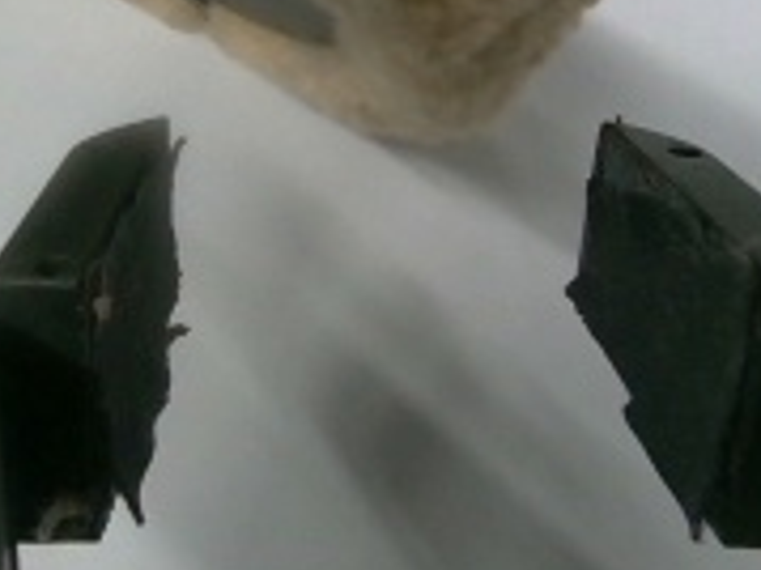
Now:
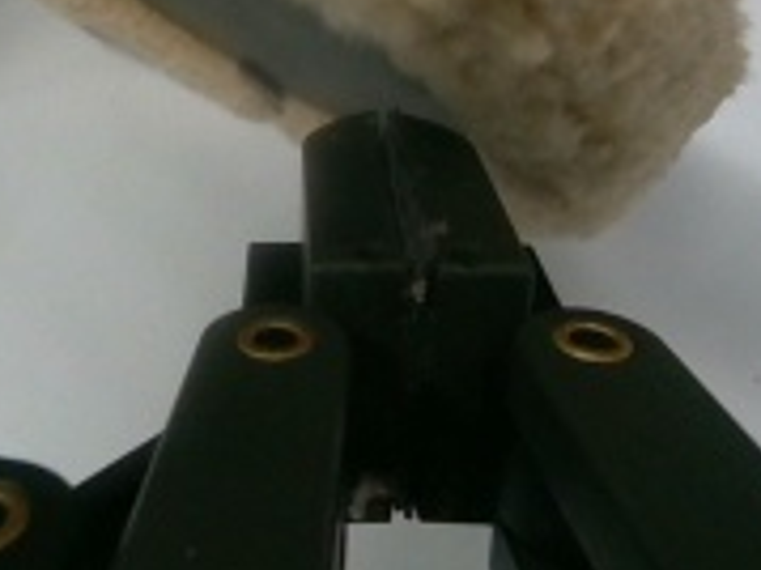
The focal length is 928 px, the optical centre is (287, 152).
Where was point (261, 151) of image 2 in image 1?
[195, 61]
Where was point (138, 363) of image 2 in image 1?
hidden
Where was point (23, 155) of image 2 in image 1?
out of view
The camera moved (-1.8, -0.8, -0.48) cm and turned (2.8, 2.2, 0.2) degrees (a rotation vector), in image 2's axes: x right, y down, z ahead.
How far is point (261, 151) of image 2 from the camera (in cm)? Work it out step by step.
In image 1: (195, 61)
Lens distortion: small
Without the rotation = (195, 61) rotated by (-2.8, -2.2, -0.2) degrees = (159, 107)
Parallax in x = 159 - 261 = -102 px
Pixels from centre = 159 - 287 = -128 px
Depth = (focal length * move right - pixels from centre * move ahead) / parallax = (928 * (-1.8) - (-128) * (-0.48)) / (-102) = (-1670.4 - 61.44) / (-102) = -1731.84 / (-102) = 17.0 cm
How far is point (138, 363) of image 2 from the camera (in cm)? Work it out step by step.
In image 1: hidden, so can't triangulate
Depth by eye ≈ 15.2 cm
